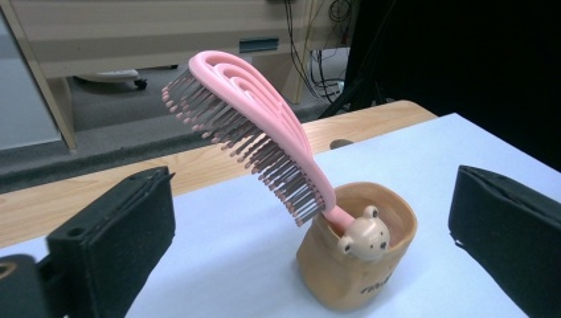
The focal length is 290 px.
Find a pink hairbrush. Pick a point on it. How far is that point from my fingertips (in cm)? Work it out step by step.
Where the fingertips would meet: at (305, 178), depth ≈ 11.4 cm
Pink hairbrush: at (222, 98), depth ≈ 12.2 cm
Forward = object depth − fingertip depth = 12.2 − 11.4 = 0.8 cm
Right of the fingertips ≈ -3.4 cm
Down from the fingertips ≈ -3.3 cm
Distance = √(forward² + right² + down²) = √(0.8² + (-3.4)² + (-3.3)²) = 4.8 cm
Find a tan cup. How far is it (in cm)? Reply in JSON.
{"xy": [345, 280], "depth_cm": 20.7}
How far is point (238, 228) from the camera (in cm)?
28.8
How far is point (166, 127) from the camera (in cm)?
143.1
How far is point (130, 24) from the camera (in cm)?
109.3
